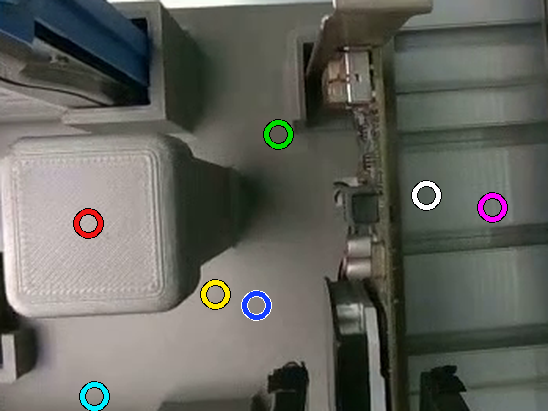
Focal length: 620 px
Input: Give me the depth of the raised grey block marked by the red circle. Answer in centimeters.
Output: The camera is 9.8 cm from the raised grey block marked by the red circle.
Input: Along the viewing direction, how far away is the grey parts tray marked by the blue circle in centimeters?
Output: It's roughly 23.9 cm from the lens.
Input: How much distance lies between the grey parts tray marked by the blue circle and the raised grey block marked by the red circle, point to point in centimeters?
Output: It comes to 14.7 cm.
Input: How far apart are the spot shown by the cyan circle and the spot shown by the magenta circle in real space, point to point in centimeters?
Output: Just about 17.0 cm.
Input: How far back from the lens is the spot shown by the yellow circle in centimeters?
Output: 23.9 cm, roughly.
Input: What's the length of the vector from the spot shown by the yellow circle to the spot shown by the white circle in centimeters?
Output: They're about 9.0 cm apart.
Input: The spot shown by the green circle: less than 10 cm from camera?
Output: No
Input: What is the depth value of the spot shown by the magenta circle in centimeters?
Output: The camera is 23.5 cm from the spot shown by the magenta circle.
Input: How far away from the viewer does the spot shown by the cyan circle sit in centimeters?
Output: It's roughly 24.3 cm from the lens.
